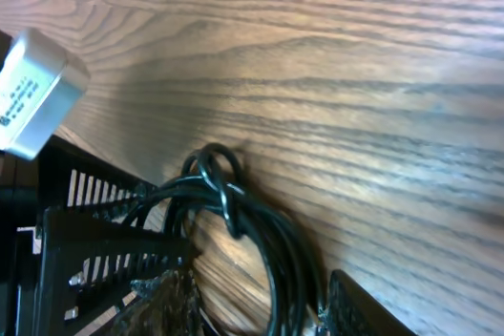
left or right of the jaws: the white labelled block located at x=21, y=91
left
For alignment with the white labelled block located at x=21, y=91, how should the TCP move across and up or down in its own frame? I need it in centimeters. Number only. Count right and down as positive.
(-8.8, -5.1)
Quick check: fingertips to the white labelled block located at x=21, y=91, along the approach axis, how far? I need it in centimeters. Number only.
4.2
